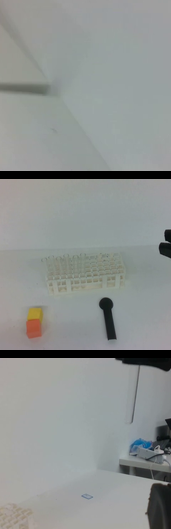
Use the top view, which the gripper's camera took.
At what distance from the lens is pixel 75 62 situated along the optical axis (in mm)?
785

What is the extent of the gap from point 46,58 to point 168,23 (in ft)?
1.115

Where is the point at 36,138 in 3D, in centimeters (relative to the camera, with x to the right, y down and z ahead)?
(-9.1, 9.7, 69.4)

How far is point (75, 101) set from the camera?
78.5 cm

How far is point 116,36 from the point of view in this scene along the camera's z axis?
69.3 cm

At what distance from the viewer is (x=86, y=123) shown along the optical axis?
757 millimetres

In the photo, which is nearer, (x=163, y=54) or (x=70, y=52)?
(x=163, y=54)

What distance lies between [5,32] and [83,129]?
14.67 inches

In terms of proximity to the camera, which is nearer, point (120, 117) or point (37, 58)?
point (120, 117)

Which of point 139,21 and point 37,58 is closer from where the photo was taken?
point 139,21

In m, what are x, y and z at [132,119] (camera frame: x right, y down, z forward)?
(0.083, 0.060, 0.661)

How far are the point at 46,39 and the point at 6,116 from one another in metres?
0.228

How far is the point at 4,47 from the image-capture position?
917mm

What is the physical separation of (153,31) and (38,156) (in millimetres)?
288

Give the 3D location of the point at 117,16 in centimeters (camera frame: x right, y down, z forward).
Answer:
(5.8, -12.4, 69.0)

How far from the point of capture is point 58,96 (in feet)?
2.717

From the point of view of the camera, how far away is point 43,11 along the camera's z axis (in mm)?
873

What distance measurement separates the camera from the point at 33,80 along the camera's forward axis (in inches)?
33.44

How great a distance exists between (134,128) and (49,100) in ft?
0.773

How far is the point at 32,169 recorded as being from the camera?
621 mm

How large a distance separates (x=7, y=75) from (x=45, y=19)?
0.517ft
